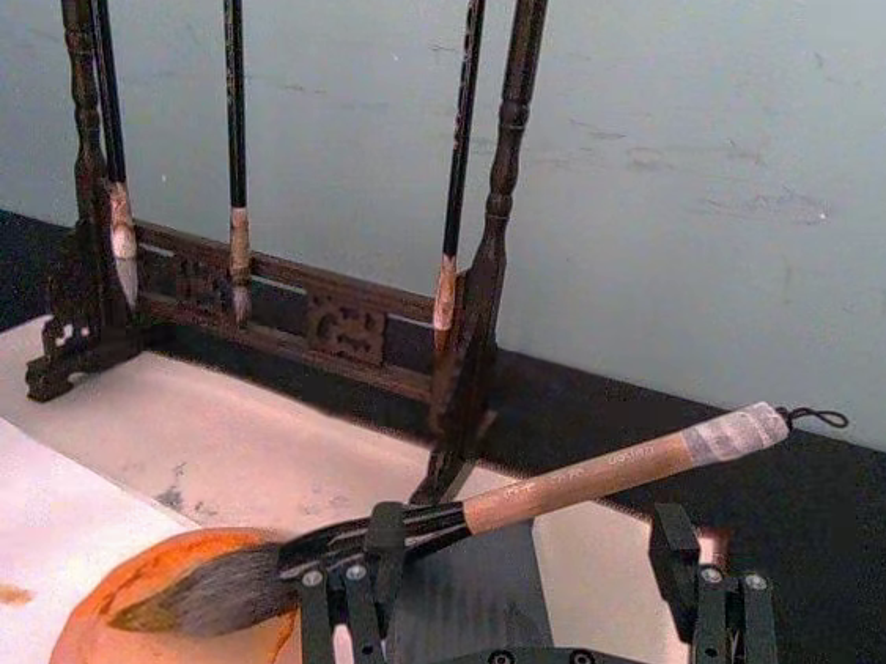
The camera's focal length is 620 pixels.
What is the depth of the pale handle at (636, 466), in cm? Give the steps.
Physical span ≈ 11.4 cm
Opposite edges: (466, 522), (783, 419)
Span in the image = √((783 - 466)² + (522 - 419)²) = 333 px
Distance = focal length · physical span / span in the image = 620 · 11.4 / 333 = 21.2 cm
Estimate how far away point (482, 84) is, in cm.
44.4
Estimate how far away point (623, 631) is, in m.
0.277
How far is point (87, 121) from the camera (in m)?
0.345
